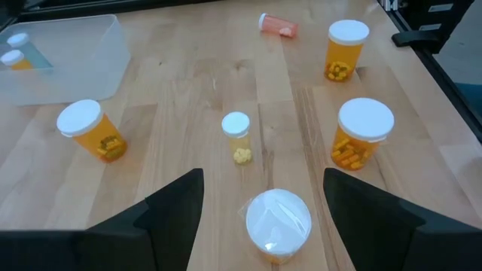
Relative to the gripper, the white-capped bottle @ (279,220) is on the right.
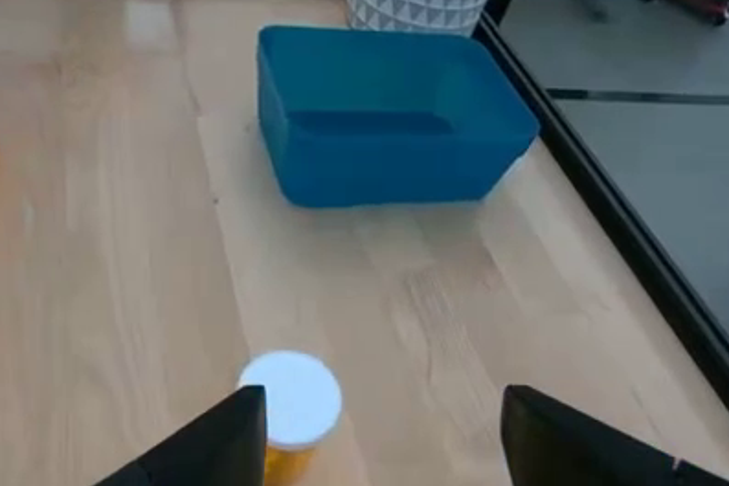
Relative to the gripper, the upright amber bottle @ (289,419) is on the left.
